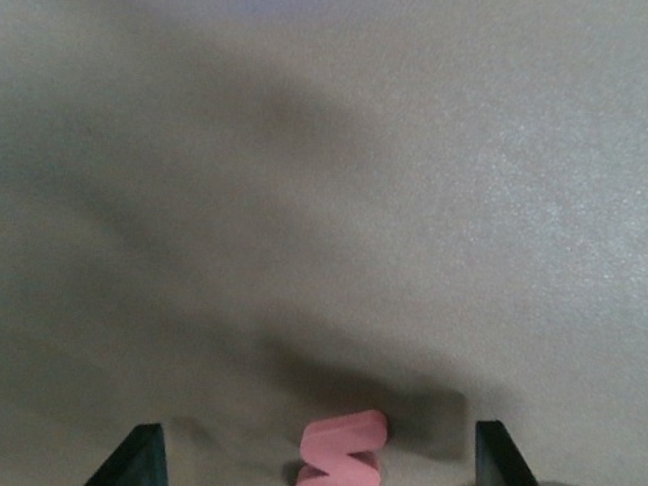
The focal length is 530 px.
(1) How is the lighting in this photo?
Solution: Dim, with soft shadows
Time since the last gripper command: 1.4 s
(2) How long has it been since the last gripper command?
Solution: 1.4 s
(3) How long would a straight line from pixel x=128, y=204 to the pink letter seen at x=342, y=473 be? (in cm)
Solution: about 9.8 cm
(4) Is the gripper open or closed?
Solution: The gripper is open.
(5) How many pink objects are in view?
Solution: There is one pink object.
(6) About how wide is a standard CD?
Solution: About 12 centimetres
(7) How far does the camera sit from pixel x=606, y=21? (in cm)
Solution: about 13.4 cm
